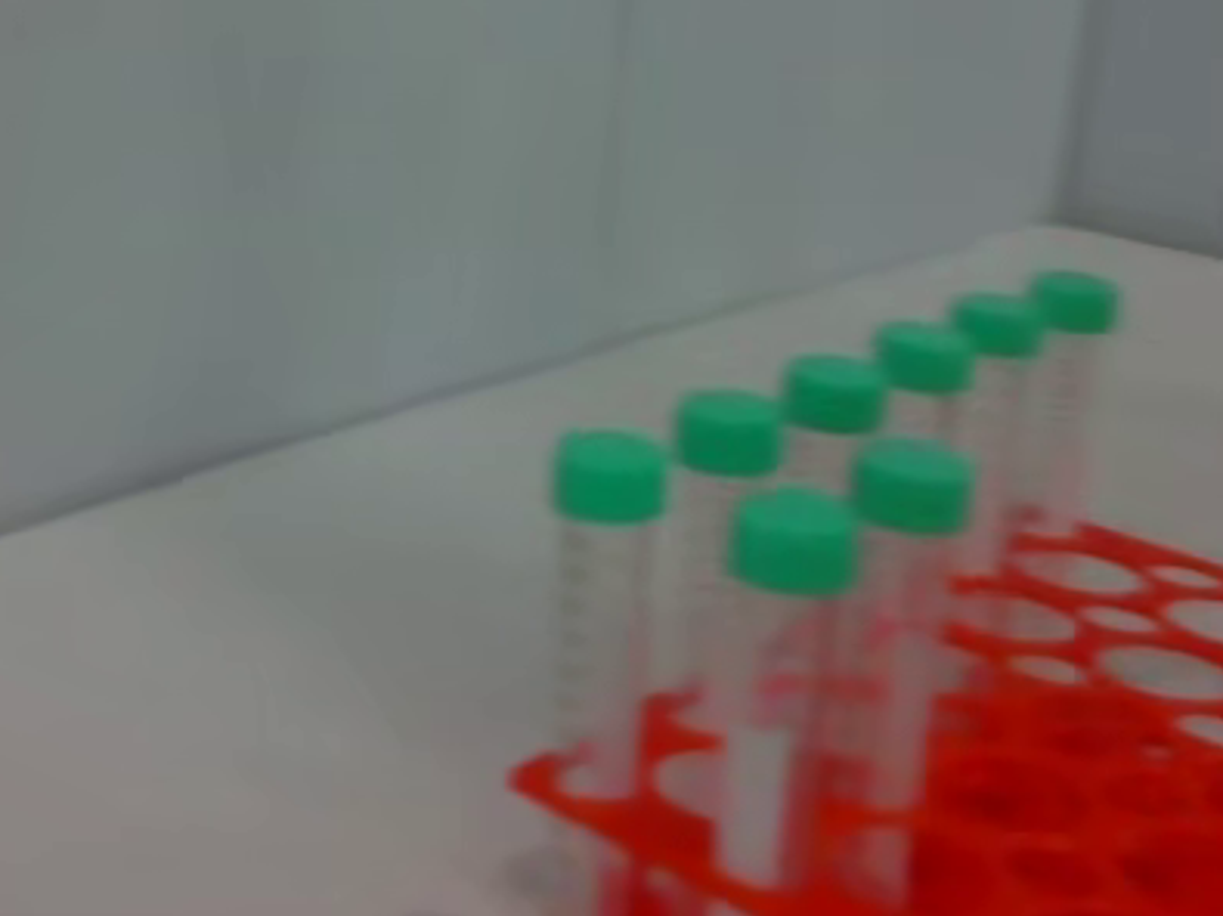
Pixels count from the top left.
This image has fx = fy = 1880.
<question>Is the green cap at (791, 530)'s width under 0.05m?</question>
<answer>Yes.</answer>
<question>Estimate the distance from the camera to the green cap at (791, 530). (Unit: metres) Digits only.</question>
<answer>0.312</answer>
